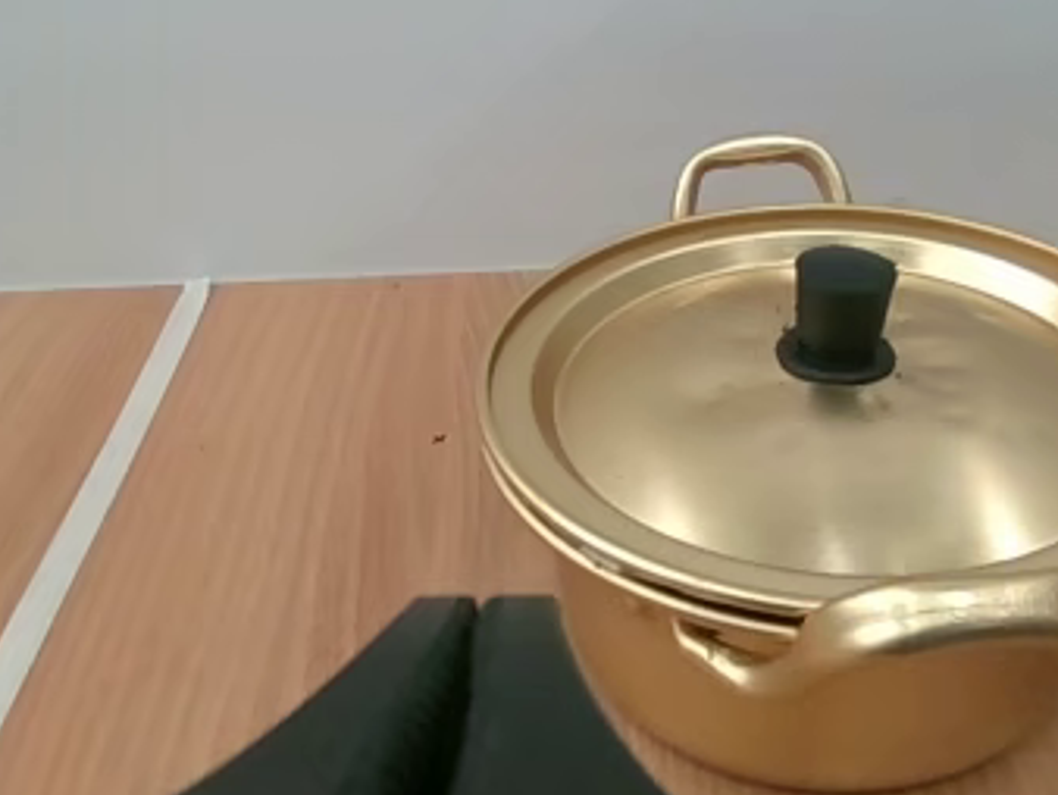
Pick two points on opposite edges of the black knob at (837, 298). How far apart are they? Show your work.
Real span ≈ 3.2 cm
Endpoints: (834, 383), (839, 246)
Span in pixels = √((839 − 834)² + (383 − 246)²) = 137 px
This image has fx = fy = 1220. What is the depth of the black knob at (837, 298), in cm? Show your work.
Depth = focal length × real span ÷ span in pixels = 1220 × 3.2 ÷ 137 = 28.5 cm
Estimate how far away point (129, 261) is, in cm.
48.7
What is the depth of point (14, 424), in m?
0.409
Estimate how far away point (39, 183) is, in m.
0.467
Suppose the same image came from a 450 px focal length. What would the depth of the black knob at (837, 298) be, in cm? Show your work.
Depth = focal length × real span ÷ span in pixels = 450 × 3.2 ÷ 137 = 10.5 cm
